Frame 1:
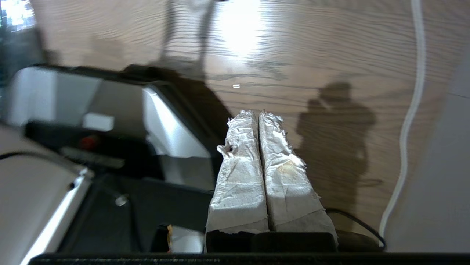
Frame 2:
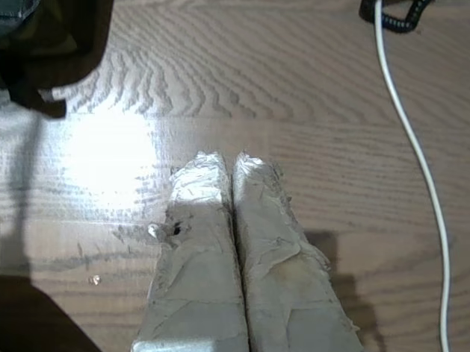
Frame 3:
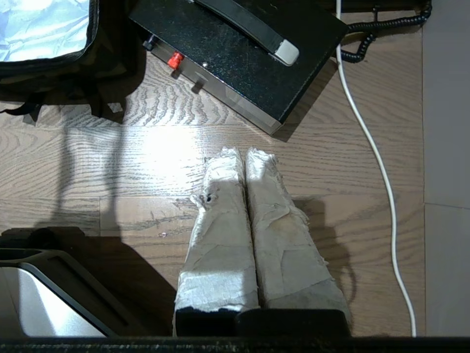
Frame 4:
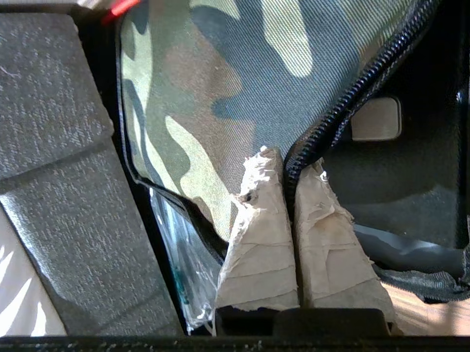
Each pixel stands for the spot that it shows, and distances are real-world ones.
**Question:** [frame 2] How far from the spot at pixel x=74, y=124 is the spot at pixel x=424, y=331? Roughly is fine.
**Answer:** It's about 49 cm.

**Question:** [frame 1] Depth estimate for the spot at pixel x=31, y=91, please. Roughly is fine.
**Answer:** Maybe 43 cm.

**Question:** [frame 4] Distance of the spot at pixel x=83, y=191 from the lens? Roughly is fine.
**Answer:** About 63 cm.

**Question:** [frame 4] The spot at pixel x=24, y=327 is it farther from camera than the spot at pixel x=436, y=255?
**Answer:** Yes

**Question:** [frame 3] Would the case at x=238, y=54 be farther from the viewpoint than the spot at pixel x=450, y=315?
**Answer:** No

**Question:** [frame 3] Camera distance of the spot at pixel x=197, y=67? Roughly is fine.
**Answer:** Looks like 45 cm.

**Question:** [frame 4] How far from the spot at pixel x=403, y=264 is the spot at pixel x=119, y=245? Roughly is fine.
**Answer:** About 61 cm apart.

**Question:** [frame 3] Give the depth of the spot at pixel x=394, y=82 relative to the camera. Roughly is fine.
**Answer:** That's 58 cm.

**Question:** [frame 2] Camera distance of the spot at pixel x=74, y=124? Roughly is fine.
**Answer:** Roughly 56 cm.

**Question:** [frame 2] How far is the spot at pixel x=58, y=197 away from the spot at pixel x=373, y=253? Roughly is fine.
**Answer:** Roughly 39 cm.

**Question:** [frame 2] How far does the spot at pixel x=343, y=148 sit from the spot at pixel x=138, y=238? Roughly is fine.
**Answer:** It's about 27 cm.

